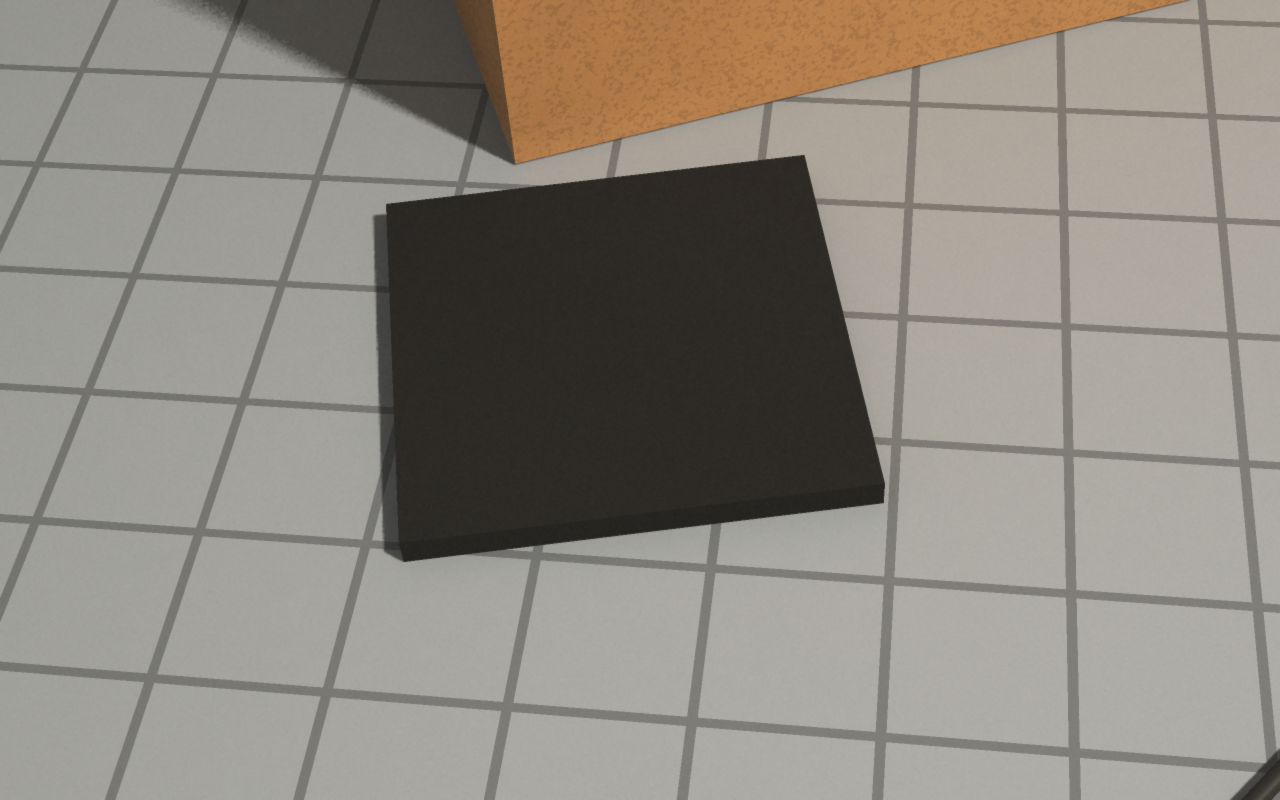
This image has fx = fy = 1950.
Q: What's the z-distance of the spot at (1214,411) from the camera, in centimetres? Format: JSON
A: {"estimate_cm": 44.2}
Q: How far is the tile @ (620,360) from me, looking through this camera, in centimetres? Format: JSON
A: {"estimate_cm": 45.2}
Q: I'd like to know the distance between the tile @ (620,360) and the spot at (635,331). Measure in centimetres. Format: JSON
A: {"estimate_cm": 1.0}
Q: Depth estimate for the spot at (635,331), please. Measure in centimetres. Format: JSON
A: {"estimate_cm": 45.8}
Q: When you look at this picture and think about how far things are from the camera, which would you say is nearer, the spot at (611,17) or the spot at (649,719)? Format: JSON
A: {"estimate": "spot at (649,719)"}
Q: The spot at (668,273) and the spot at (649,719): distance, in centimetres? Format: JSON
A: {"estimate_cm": 11.9}
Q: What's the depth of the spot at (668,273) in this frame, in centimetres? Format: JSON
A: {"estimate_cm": 46.9}
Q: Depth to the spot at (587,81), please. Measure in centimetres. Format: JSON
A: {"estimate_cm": 49.3}
